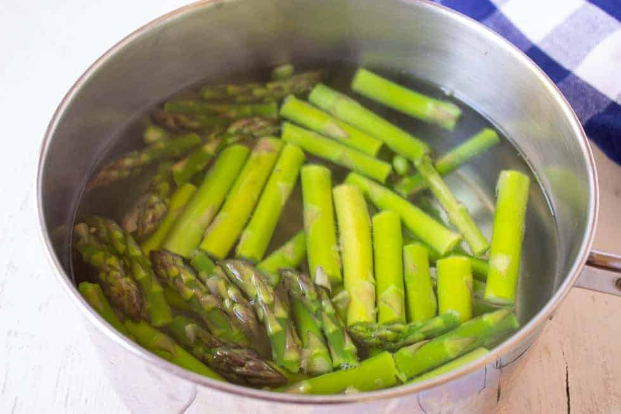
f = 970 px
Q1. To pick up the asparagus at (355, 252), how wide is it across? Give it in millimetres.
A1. 11

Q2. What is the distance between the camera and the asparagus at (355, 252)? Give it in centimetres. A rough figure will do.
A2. 35

